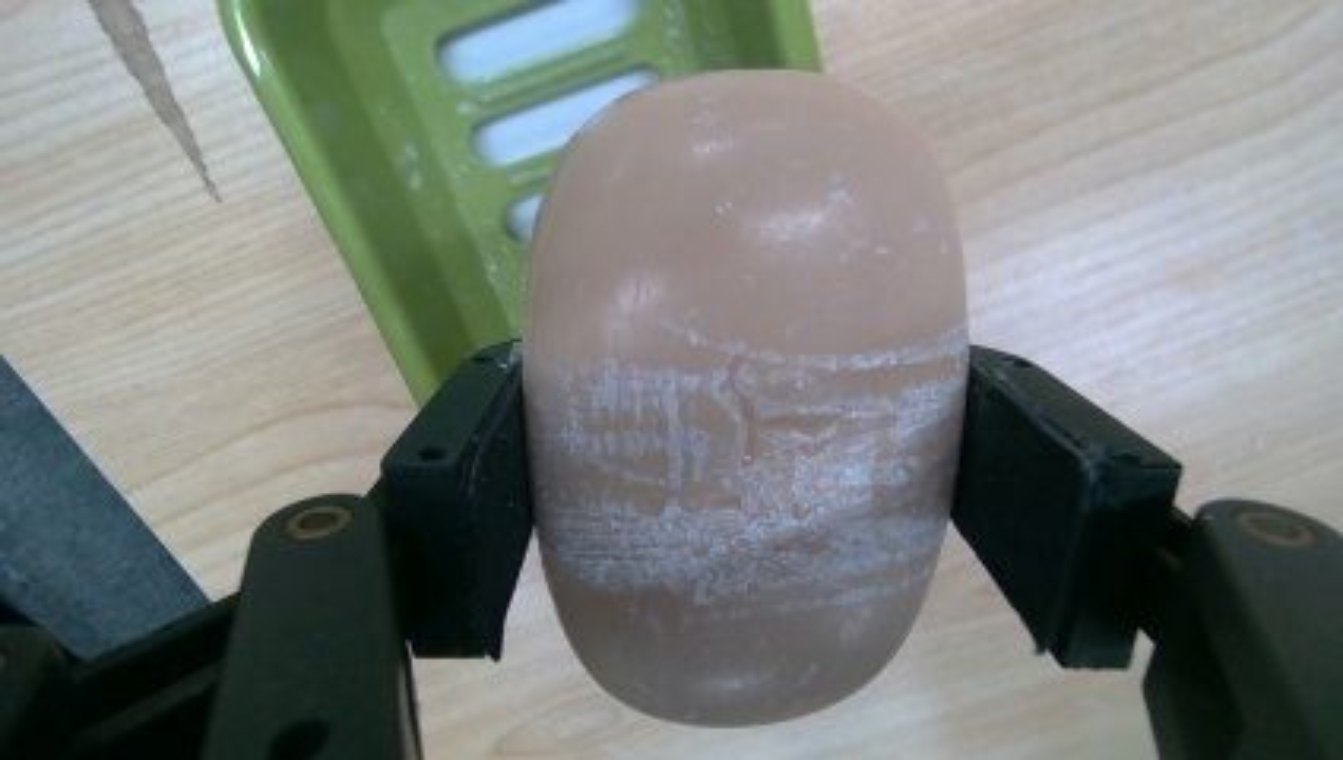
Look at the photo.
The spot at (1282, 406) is 0 centimetres above the work surface.
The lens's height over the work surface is 16 centimetres.
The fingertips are 6 centimetres off the work surface.
